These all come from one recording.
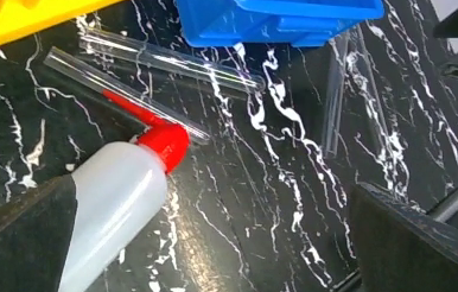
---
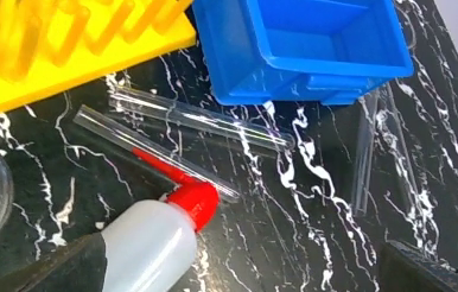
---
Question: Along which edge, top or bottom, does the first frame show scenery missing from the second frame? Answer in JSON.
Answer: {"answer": "bottom"}

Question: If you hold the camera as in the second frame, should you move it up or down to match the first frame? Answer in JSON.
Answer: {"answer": "down"}

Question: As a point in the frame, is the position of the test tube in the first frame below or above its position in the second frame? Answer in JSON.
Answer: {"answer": "above"}

